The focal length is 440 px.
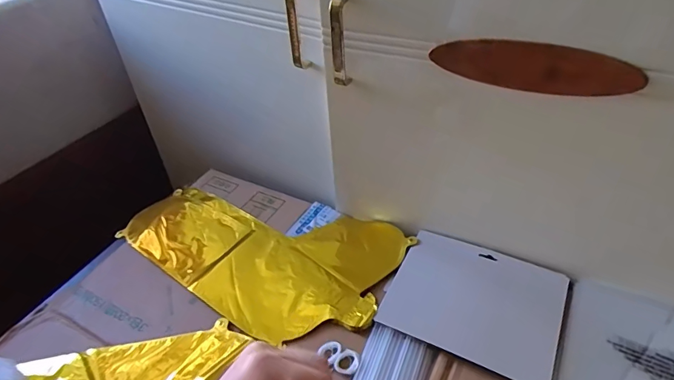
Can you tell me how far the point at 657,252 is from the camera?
60.7 centimetres

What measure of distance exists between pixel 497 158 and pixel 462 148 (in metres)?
0.056

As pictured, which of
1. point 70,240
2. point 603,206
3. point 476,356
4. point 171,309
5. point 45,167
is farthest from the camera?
point 70,240

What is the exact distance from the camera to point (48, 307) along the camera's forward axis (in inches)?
23.06

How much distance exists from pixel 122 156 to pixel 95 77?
192mm

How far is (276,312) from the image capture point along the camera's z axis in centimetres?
55.3

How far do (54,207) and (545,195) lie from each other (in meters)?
0.951

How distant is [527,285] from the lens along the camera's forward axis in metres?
0.546

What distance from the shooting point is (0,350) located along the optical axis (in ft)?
1.775

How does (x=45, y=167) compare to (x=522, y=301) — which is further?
(x=45, y=167)

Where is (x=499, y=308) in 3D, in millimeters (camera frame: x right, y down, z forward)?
(195, 141, 530)

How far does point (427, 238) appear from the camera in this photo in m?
0.625

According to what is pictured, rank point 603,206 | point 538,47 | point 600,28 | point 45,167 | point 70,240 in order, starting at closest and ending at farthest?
1. point 538,47
2. point 603,206
3. point 600,28
4. point 45,167
5. point 70,240

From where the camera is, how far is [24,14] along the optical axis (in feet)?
2.360

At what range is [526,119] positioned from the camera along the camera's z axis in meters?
0.654

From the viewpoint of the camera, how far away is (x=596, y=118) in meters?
0.629

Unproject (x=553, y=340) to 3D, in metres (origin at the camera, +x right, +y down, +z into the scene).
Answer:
(0.240, 0.166, 0.491)

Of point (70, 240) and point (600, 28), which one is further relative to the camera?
point (70, 240)

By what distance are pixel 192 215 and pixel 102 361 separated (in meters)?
0.254

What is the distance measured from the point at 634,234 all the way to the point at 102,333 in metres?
0.725

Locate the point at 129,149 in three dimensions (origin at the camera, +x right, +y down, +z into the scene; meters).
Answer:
(-0.467, -0.091, 0.998)

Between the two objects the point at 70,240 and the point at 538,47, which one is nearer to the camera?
the point at 538,47

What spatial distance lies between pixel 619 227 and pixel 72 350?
0.747 meters
